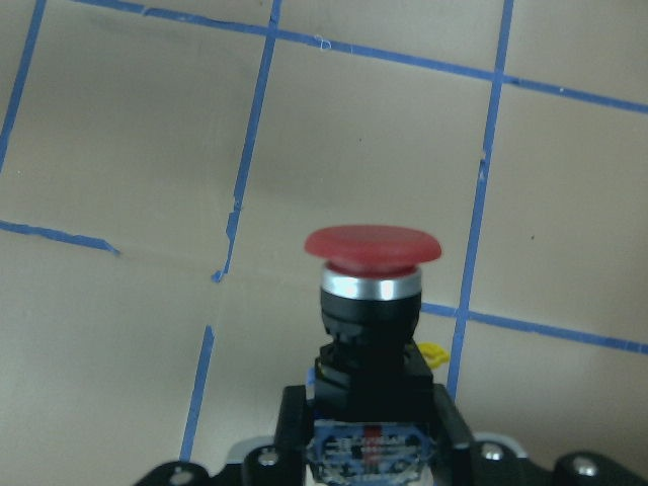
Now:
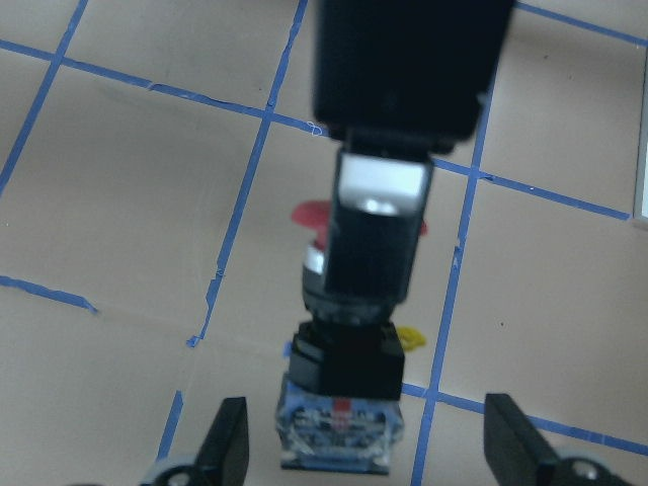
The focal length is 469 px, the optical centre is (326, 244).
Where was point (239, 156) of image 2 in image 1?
[245, 80]
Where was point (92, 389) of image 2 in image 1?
[124, 328]
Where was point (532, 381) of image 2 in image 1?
[565, 293]
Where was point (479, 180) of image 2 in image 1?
[504, 85]
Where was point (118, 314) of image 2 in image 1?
[140, 254]
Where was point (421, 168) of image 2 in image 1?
moved
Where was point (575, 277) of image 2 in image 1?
[611, 184]
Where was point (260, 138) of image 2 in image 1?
[266, 58]
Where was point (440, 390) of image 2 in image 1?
[471, 308]
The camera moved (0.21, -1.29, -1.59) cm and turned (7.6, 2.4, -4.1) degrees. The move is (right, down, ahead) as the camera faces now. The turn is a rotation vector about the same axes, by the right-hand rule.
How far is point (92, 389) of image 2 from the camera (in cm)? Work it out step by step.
Match in image 1: (124, 328)
Lens distortion: small
Corrected for the turn = (124, 328) rotated by (-7.6, -2.4, 4.1) degrees = (85, 380)
Parallax in y = 380 - 389 = -9 px, too small to triangulate
Depth ≈ 44.5 cm
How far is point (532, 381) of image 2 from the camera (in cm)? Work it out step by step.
Match in image 1: (565, 293)
Lens distortion: small
Corrected for the turn = (565, 293) rotated by (-7.6, -2.4, 4.1) degrees = (540, 372)
Parallax in y = 372 - 381 = -9 px, too small to triangulate
Depth ≈ 48.3 cm
